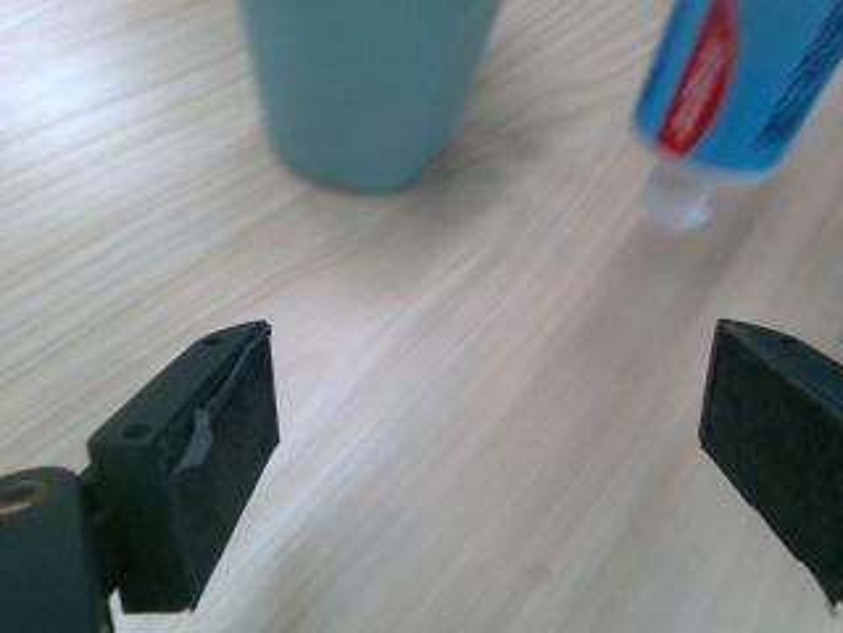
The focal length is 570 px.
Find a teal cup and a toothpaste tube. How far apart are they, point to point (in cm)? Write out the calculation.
Teal cup: pixel (364, 61), depth ≈ 15.9 cm
Toothpaste tube: pixel (752, 51), depth ≈ 15.3 cm
Offset across the image ≈ 10.5 cm
Depth offset = 15.9 − 15.3 = 0.6 cm
Straight-line distance = √(offset across the image² + depth offset²) = √(10.5² + 0.6²) = 10.5 cm
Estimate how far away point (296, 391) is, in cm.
17.0
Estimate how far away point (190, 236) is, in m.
0.190
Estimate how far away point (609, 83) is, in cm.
28.1
